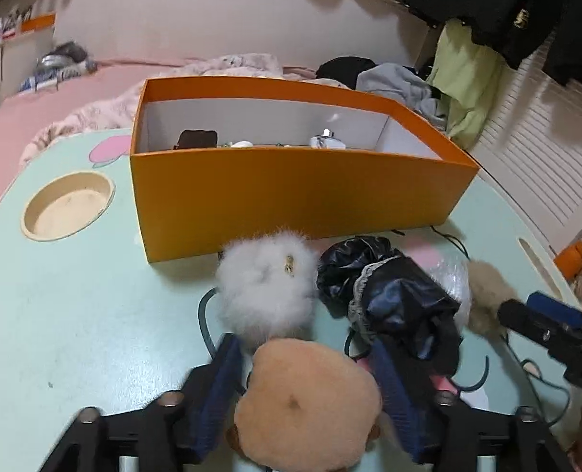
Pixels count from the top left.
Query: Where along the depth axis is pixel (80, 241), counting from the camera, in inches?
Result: 5.9 inches
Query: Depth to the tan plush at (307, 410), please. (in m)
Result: 0.079 metres
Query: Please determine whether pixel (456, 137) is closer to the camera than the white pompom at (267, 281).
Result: no
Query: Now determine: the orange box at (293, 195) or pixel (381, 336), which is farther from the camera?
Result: the orange box at (293, 195)
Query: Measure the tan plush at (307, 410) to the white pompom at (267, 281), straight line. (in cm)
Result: 5.9 centimetres
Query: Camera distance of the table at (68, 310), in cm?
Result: 11.7 centimetres
